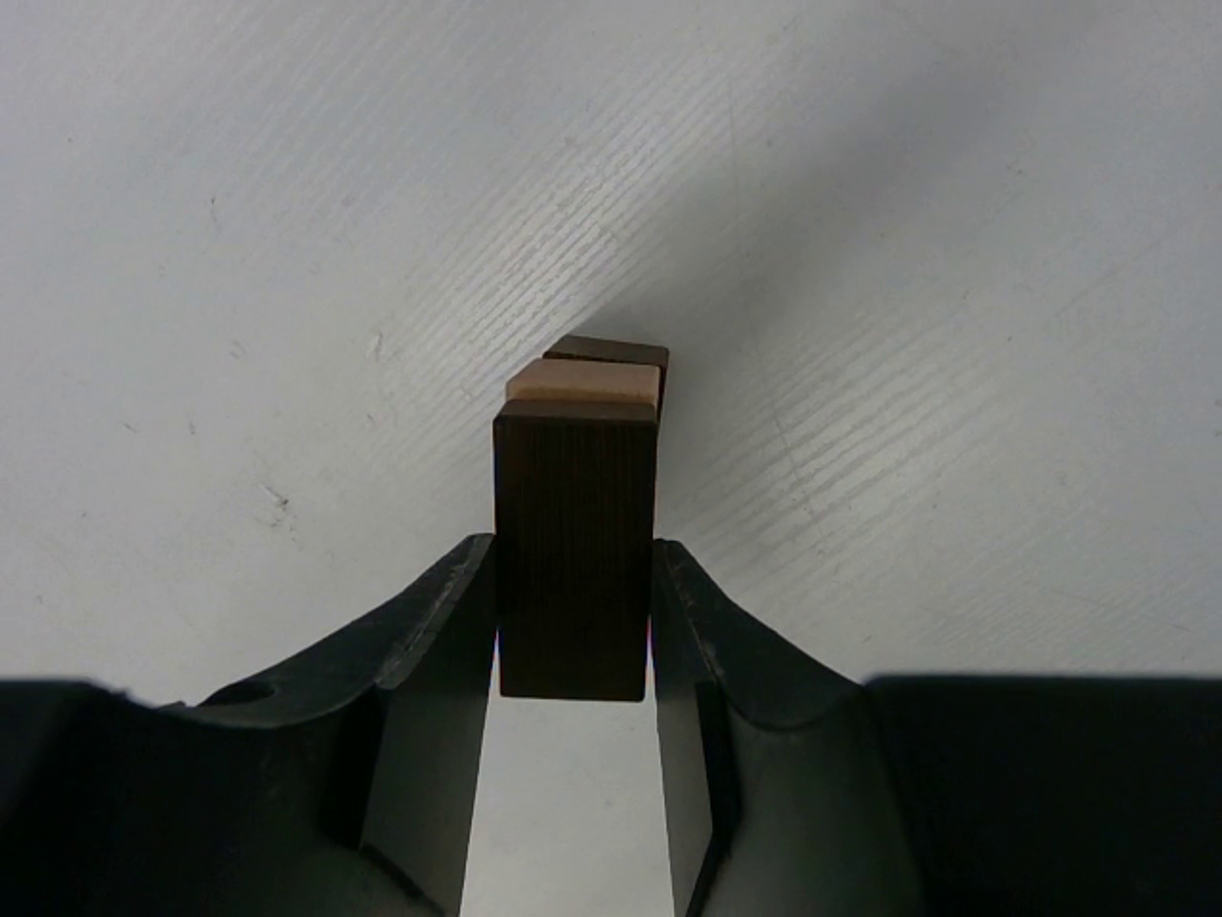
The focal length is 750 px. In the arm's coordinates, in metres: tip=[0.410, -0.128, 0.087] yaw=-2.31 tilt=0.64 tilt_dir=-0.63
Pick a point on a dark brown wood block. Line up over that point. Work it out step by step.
Dark brown wood block: pixel (573, 554)
Spot straight below the gripper: (576, 554)
Error right in the image ≈ 0.000 m
Error up in the image ≈ 0.003 m
Image right, in the arm's axes = (cos(yaw), sin(yaw)) = (cos(-2.31), sin(-2.31)) = (-0.674, -0.739)
Image up, in the arm's axes = (-sin(yaw), cos(yaw)) = (0.739, -0.674)
Move = error right × image right + error up × image up = 0.000 × (-0.674, -0.739) + 0.003 × (0.739, -0.674) = (0.002, -0.002) m
Goal = tip + move = (0.410, -0.128) + (0.002, -0.002) = (0.412, -0.130) m
Length of the move = √(0.002² + (-0.002)²) = 0.003 m
Lined up before moving (within 0.02 m)? 0.003 < 0.02, so yes
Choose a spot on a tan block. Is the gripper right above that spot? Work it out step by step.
Tan block: pixel (583, 383)
Spot straight below the gripper: (576, 554)
Error right in the image ≈ 0.001 m
Error up in the image ≈ 0.033 m
Image right, in the arm's axes = (cos(yaw), sin(yaw)) = (cos(-2.31), sin(-2.31)) = (-0.674, -0.739)
Image up, in the arm's axes = (-sin(yaw), cos(yaw)) = (0.739, -0.674)
Move = error right × image right + error up × image up = 0.001 × (-0.674, -0.739) + 0.033 × (0.739, -0.674) = (0.024, -0.023) m
Goal = tip + move = (0.410, -0.128) + (0.024, -0.023) = (0.434, -0.151) m
Length of the move = √(0.024² + (-0.023)²) = 0.033 m
Lined up (within 0.02 m)? 0.033 ≥ 0.02, so no
